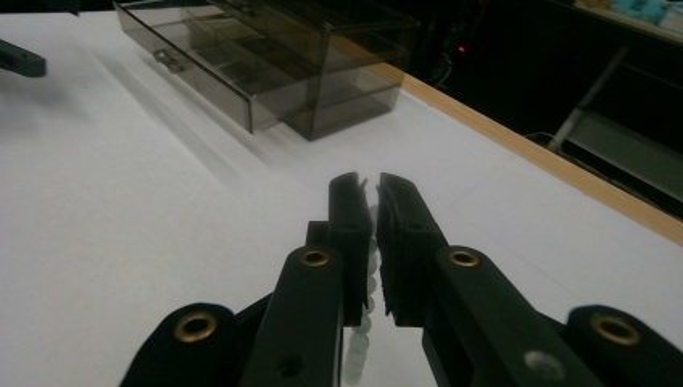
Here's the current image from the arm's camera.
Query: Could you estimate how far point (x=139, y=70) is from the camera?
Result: 376 millimetres.
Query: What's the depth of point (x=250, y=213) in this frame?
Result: 253 millimetres.
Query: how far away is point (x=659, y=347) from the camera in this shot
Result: 52 millimetres.
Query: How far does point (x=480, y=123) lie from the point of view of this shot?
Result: 471 millimetres.
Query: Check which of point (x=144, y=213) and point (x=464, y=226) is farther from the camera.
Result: Point (x=464, y=226).
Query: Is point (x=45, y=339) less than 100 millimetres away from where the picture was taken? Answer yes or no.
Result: No.
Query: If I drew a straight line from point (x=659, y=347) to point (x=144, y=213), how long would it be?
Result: 257 millimetres.
